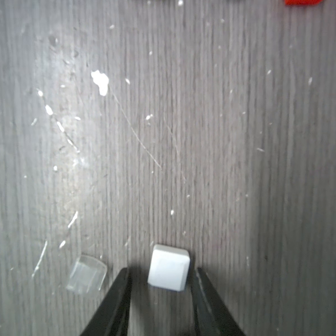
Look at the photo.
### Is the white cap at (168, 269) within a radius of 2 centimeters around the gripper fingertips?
yes

